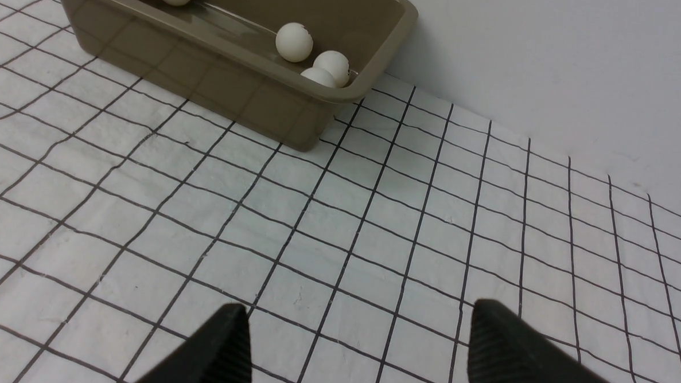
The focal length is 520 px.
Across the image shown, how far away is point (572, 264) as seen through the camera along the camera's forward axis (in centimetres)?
47.2

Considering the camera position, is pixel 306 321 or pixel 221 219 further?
pixel 221 219

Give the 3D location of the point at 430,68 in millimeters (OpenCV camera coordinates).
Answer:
(103, -141, 600)

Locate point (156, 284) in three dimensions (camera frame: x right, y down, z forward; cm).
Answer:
(-12.2, 6.2, 34.6)

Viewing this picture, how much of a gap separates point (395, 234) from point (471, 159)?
0.157m

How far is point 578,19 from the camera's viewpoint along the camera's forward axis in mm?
516

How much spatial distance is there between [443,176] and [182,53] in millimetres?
264

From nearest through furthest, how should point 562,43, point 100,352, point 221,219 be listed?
1. point 100,352
2. point 221,219
3. point 562,43

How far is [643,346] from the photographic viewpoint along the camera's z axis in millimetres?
426

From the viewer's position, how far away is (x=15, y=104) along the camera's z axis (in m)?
0.427

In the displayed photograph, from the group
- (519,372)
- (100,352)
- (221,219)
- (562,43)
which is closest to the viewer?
(519,372)

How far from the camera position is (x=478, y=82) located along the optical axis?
0.589 m

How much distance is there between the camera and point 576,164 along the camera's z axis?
0.592m

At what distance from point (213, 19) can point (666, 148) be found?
0.515 metres

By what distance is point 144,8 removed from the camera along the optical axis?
41.4 centimetres

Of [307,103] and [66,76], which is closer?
[307,103]

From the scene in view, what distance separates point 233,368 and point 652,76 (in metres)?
0.555

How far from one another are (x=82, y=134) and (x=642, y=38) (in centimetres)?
51.4

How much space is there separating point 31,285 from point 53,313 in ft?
0.084

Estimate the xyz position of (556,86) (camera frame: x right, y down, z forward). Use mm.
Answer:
(231, -112, 561)

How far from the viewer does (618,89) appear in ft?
1.769

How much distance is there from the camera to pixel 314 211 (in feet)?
1.418

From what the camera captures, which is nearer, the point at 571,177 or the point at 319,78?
the point at 319,78
